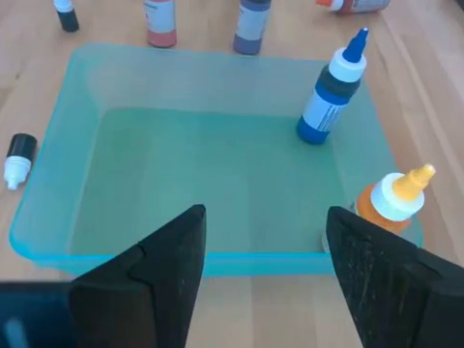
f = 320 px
In photo terms, if a rope tied to the yellow-orange bottle at <388, 203> is pulled leftwards, does the yellow-orange bottle at <388, 203> move toward the centre or away from the centre? Toward the centre.
After a quarter turn to the right, which edge would the yellow-orange bottle at <388, 203> be closer to, the top or bottom? Bottom.
If the wrist camera were remounted upside down, on which side of the gripper would the blue bottle at <338, 81> show up in its photos, right or left? Left.
